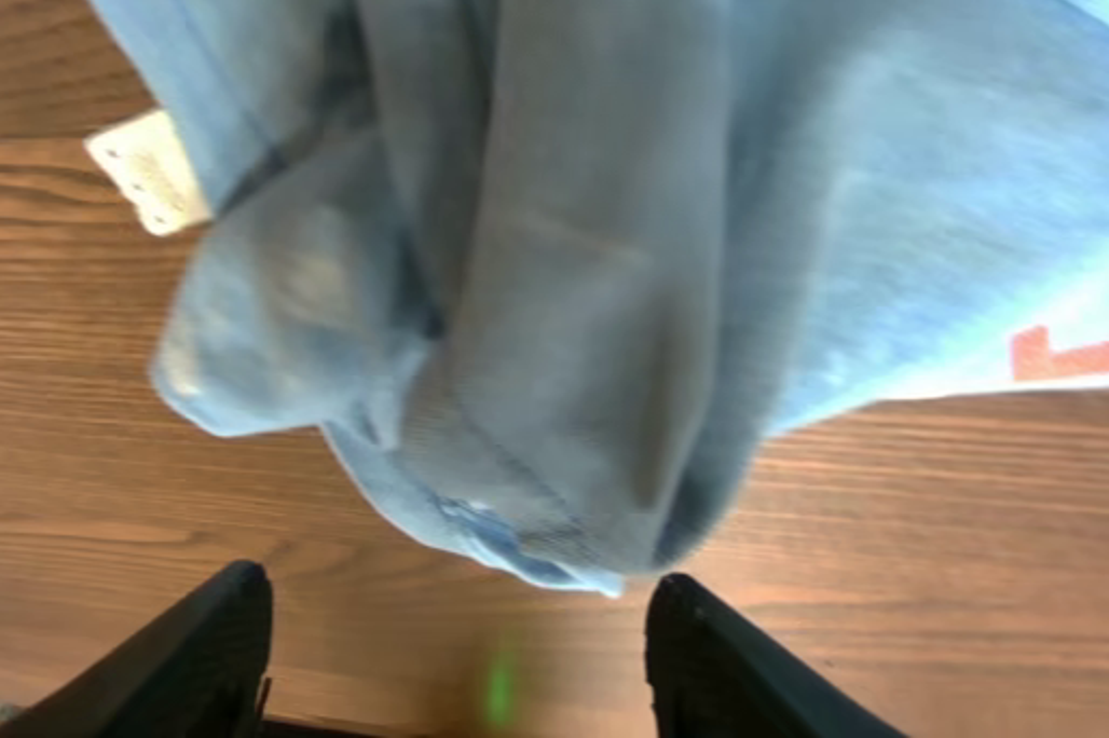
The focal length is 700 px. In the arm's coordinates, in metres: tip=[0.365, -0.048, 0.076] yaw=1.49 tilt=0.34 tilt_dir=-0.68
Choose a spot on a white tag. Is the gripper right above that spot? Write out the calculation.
White tag: pixel (139, 154)
Spot straight below the gripper: (508, 370)
Gap right in the image ≈ -0.091 m
Gap up in the image ≈ 0.017 m
Image right, in the arm's axes = (cos(yaw), sin(yaw)) = (cos(1.49), sin(1.49)) = (0.081, 0.997)
Image up, in the arm's axes = (-sin(yaw), cos(yaw)) = (-0.997, 0.081)
Move = gap right × image right + gap up × image up = -0.091 × (0.081, 0.997) + 0.017 × (-0.997, 0.081) = (-0.024, -0.089) m
Target = tip + move = (0.365, -0.048) + (-0.024, -0.089) = (0.341, -0.137) m
Length of the move = √((-0.024)² + (-0.089)²) = 0.092 m
Lined up (within 0.02 m)? 0.092 ≥ 0.02, so no
